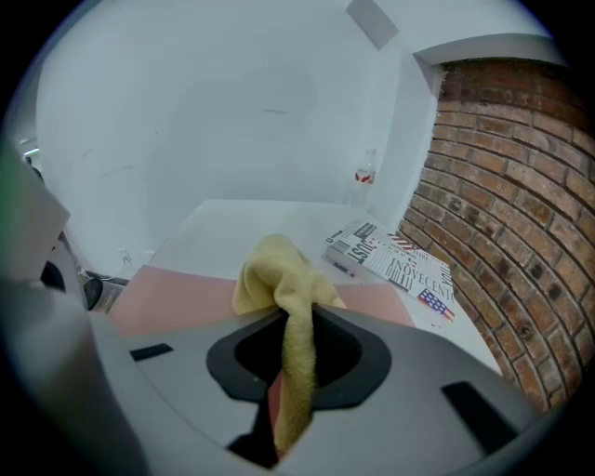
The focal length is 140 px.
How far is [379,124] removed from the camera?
379 millimetres

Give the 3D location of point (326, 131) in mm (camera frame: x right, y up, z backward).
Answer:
(97, 397, -449)

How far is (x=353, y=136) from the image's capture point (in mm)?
466

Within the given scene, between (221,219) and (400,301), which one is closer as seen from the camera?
(400,301)

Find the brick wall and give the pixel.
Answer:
(503, 185)

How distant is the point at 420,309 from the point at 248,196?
0.59 metres

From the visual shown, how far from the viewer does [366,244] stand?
0.850 ft

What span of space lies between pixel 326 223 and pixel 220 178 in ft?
1.42

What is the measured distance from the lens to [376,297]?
13.7cm

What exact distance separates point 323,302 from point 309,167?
0.52 meters

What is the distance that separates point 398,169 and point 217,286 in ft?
2.04

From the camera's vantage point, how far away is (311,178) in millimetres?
529

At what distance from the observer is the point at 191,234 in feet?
0.92

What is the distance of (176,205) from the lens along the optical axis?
0.50 meters

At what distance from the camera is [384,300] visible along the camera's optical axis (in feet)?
0.44

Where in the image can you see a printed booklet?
[388, 256]

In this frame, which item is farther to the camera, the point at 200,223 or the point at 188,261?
the point at 200,223

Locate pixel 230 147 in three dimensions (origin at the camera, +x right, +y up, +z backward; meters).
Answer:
(-0.255, 0.328, -0.427)

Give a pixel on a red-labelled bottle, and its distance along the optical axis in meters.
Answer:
(365, 174), 0.421 meters

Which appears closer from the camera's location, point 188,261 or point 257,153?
point 188,261
